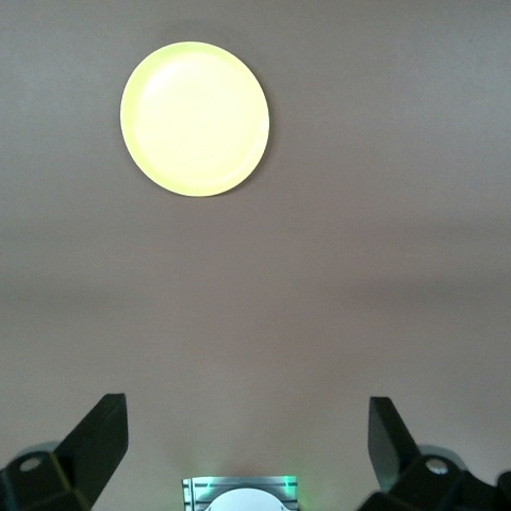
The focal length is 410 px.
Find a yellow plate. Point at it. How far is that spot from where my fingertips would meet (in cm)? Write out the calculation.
Where the fingertips would meet: at (252, 407), depth ≈ 16.4 cm
Yellow plate: at (195, 116), depth ≈ 52.4 cm
Forward = object depth - fingertip depth = 52.4 - 16.4 = 36.0 cm
Right of the fingertips ≈ -9.6 cm
Down from the fingertips ≈ -23.9 cm
Total distance = √(forward² + right² + down²) = √(36.0² + (-9.6)² + (-23.9)²) = 44.3 cm
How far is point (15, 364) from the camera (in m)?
0.620
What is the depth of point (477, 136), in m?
0.544
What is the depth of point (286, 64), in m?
0.513
